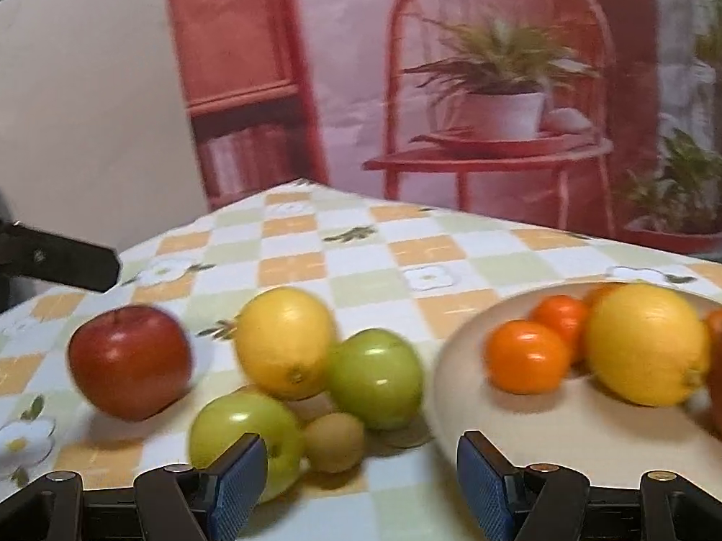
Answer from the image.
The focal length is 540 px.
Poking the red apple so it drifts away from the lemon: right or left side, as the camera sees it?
right
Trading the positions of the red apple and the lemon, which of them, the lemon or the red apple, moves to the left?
the lemon
